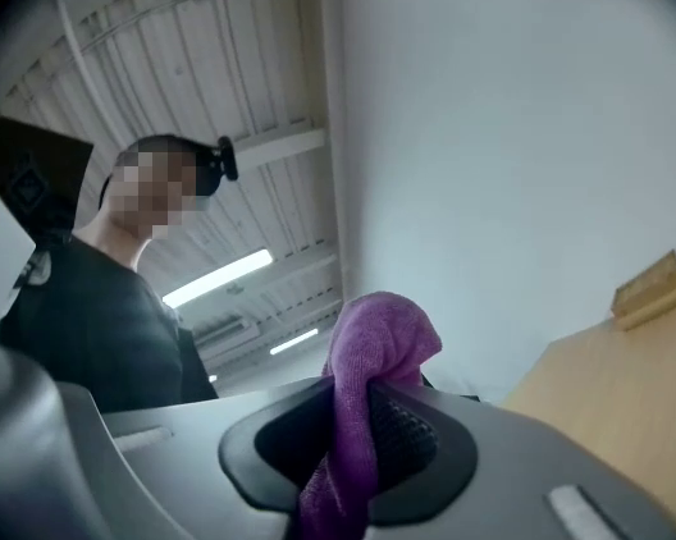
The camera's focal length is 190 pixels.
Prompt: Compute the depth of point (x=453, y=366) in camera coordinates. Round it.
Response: 124 centimeters

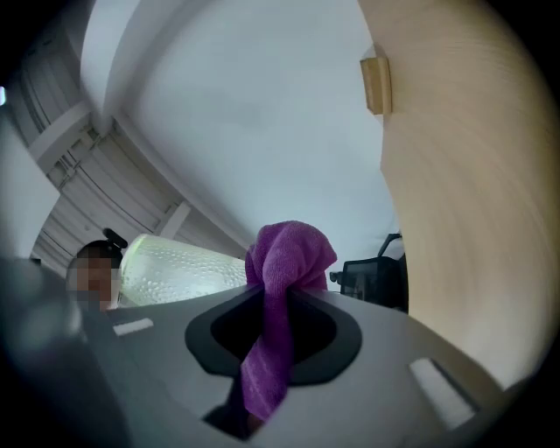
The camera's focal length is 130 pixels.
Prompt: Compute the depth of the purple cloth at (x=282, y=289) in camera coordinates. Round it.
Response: 9 centimeters

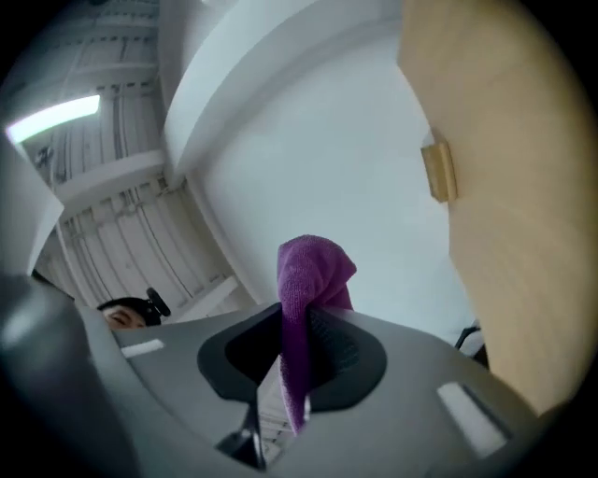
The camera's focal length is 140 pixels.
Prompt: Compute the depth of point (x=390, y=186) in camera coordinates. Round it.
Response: 57 centimeters

